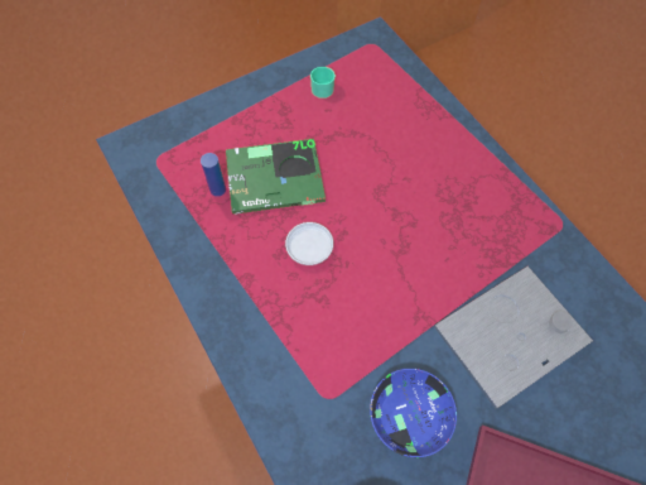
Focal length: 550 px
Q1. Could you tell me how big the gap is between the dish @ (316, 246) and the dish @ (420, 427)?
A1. 18.1 centimetres

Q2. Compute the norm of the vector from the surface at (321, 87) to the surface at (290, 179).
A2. 17.3 centimetres

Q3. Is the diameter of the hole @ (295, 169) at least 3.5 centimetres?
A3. yes

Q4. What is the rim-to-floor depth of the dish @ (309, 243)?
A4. 0.9 centimetres

